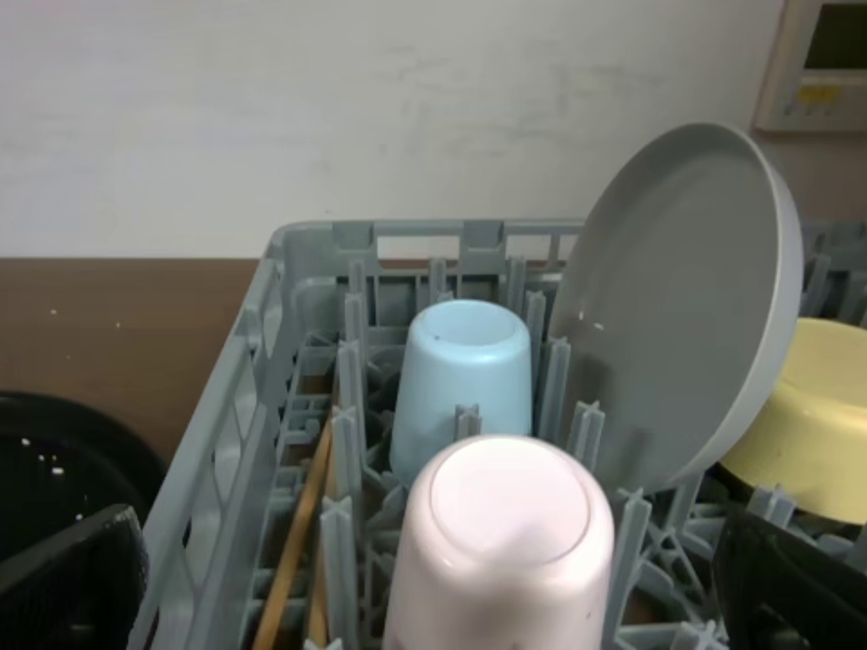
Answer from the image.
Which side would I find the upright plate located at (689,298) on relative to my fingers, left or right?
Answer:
right
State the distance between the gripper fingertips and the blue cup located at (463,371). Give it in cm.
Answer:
17.1 cm
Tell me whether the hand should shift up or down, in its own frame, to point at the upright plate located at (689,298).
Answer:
down
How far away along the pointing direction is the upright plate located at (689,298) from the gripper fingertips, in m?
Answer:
0.192 m
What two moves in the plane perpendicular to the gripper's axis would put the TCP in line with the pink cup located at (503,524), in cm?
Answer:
2.1 cm right, 3.8 cm down
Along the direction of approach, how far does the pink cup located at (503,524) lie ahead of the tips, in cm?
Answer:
4.3 cm
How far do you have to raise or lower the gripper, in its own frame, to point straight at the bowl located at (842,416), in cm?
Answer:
8.5 cm down
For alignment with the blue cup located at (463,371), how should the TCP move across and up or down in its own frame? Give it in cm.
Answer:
1.8 cm right, 5.9 cm down
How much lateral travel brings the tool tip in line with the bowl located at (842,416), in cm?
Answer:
20.1 cm right
